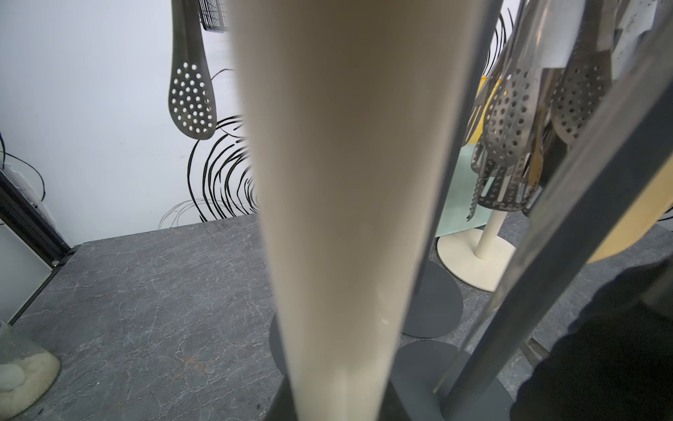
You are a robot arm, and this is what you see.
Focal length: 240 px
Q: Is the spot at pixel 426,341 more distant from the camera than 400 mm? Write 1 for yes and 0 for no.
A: 0
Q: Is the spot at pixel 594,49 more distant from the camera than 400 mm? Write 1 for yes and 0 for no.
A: 0
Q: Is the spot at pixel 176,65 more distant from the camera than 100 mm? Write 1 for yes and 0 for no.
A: 1
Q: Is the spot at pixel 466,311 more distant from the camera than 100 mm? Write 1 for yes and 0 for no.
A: 1
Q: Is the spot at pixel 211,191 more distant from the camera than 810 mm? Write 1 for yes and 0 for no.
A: 0
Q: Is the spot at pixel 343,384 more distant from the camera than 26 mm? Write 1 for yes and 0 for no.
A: 1
